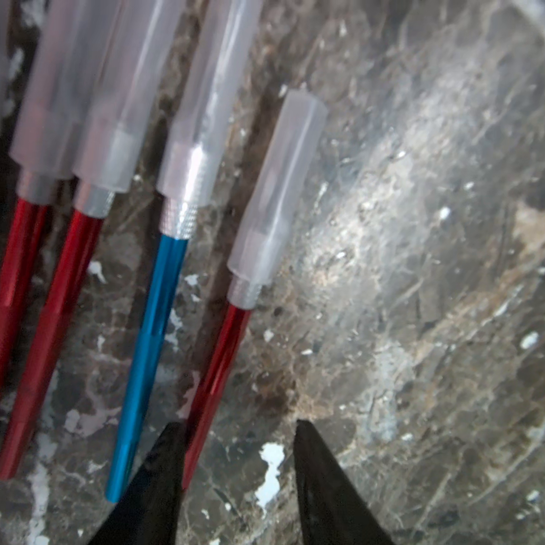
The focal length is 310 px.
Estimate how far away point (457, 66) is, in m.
0.071
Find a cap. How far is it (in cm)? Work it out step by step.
Position in the image: (268, 218)
Opposite edges: (253, 192), (296, 208)
Size in the image = √((296 - 253)² + (208 - 192)²) = 46 px
True size ≈ 1.1 cm
Depth = focal length × true size / size in the image = 310 × 1.1 / 46 = 7.4 cm
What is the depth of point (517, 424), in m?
0.108
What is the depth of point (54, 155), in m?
0.070
